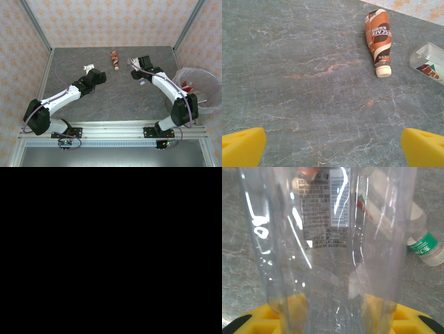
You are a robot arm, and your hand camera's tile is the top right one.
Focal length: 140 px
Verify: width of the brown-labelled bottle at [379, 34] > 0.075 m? no
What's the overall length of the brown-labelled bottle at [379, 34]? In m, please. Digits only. 0.169
